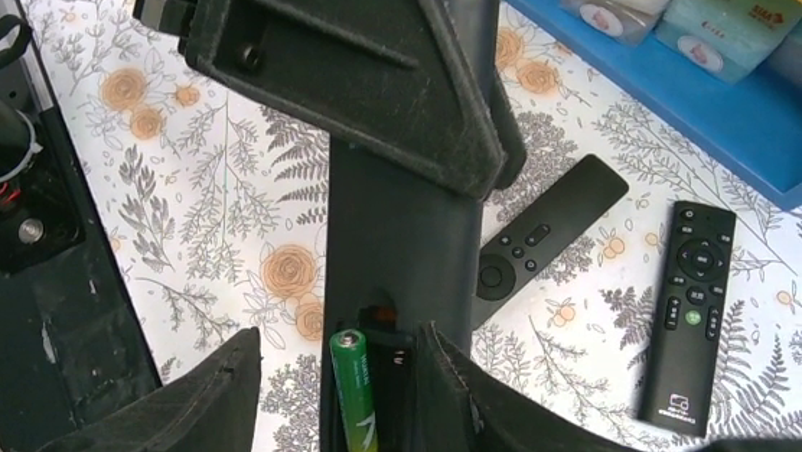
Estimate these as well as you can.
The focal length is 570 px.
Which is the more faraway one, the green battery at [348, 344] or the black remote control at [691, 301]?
the black remote control

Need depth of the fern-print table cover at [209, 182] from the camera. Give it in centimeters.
43.4 cm

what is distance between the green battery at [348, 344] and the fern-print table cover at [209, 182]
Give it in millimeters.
305 mm

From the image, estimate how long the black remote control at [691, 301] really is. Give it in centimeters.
14.9 cm

